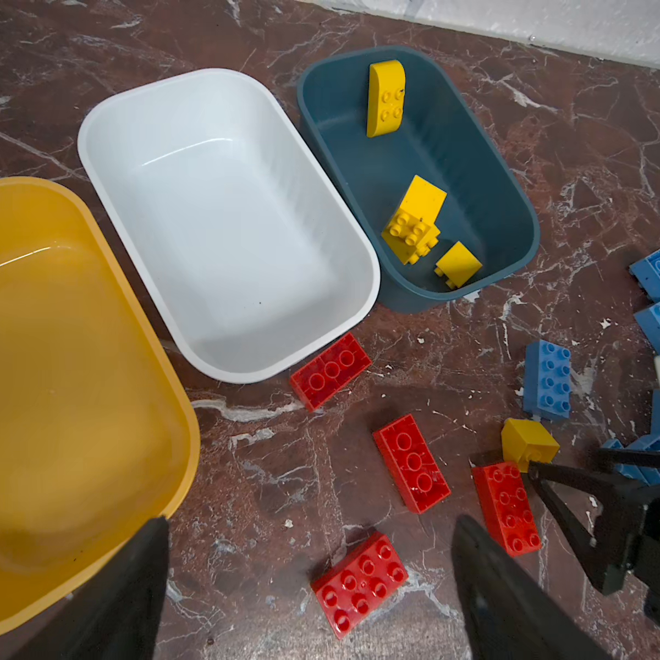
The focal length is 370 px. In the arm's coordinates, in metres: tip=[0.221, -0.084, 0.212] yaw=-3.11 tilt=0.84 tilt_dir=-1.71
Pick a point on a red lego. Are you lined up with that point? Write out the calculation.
Red lego: pixel (357, 585)
Where the gripper would land, going straight down: (257, 500)
Error right in the picture ~ 0.071 m
Error up in the picture ~ -0.053 m
Picture right, in the arm's axes = (cos(yaw), sin(yaw)) = (cos(-3.11), sin(-3.11)) = (-1.000, -0.032)
Picture up, in the arm's axes = (-sin(yaw), cos(yaw)) = (0.032, -1.000)
Move = error right * picture right + error up * picture up = 0.071 * (-1.000, -0.032) + (-0.053) * (0.032, -1.000) = (-0.073, 0.051) m
New position = tip + move = (0.221, -0.084) + (-0.073, 0.051) = (0.148, -0.033) m
Distance to move = sqrt((-0.073)**2 + 0.051**2) = 0.089 m
Lined up (within 0.02 m)? 0.089 >= 0.02, so no
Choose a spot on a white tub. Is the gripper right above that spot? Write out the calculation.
White tub: pixel (247, 246)
Where the gripper would land, going straight down: (257, 500)
Error right in the picture ~ -0.018 m
Error up in the picture ~ 0.203 m
Picture right, in the arm's axes = (cos(yaw), sin(yaw)) = (cos(-3.11), sin(-3.11)) = (-1.000, -0.032)
Picture up, in the arm's axes = (-sin(yaw), cos(yaw)) = (0.032, -1.000)
Move = error right * picture right + error up * picture up = -0.018 * (-1.000, -0.032) + 0.203 * (0.032, -1.000) = (0.024, -0.202) m
New position = tip + move = (0.221, -0.084) + (0.024, -0.202) = (0.245, -0.286) m
Distance to move = sqrt(0.024**2 + (-0.202)**2) = 0.203 m
Lined up (within 0.02 m)? 0.203 >= 0.02, so no
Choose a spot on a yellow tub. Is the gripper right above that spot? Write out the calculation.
Yellow tub: pixel (9, 416)
Where the gripper would land, going straight down: (257, 500)
Error right in the picture ~ -0.180 m
Error up in the picture ~ 0.056 m
Picture right, in the arm's axes = (cos(yaw), sin(yaw)) = (cos(-3.11), sin(-3.11)) = (-1.000, -0.032)
Picture up, in the arm's axes = (-sin(yaw), cos(yaw)) = (0.032, -1.000)
Move = error right * picture right + error up * picture up = -0.180 * (-1.000, -0.032) + 0.056 * (0.032, -1.000) = (0.182, -0.050) m
New position = tip + move = (0.221, -0.084) + (0.182, -0.050) = (0.403, -0.134) m
Distance to move = sqrt(0.182**2 + (-0.050)**2) = 0.189 m
Lined up (within 0.02 m)? 0.189 >= 0.02, so no
